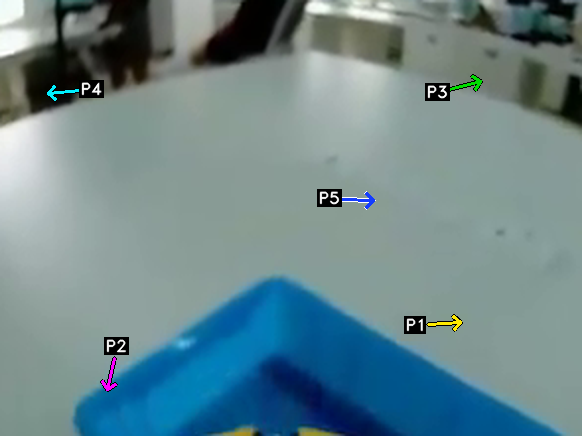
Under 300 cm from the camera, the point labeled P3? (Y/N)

Y

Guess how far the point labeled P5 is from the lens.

Roughly 39.7 cm

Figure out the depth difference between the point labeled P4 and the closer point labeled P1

Roughly 179.4 cm

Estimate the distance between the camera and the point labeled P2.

Roughly 14.8 cm

